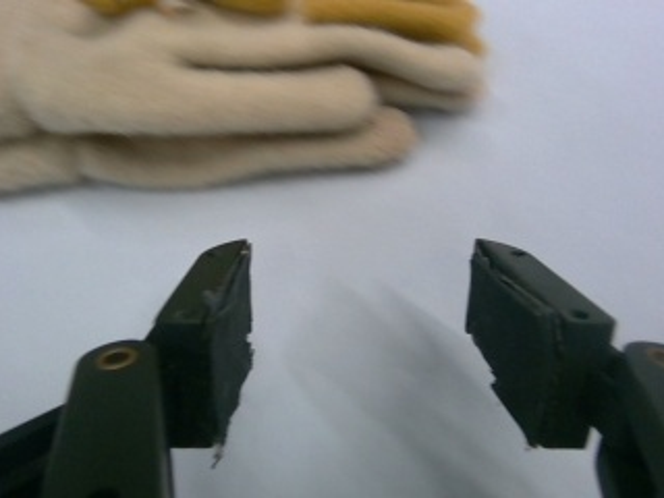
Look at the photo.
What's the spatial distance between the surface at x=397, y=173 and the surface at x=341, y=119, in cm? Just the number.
2.6

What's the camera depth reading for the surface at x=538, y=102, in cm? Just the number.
17.0

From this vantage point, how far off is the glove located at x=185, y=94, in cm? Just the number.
13.3

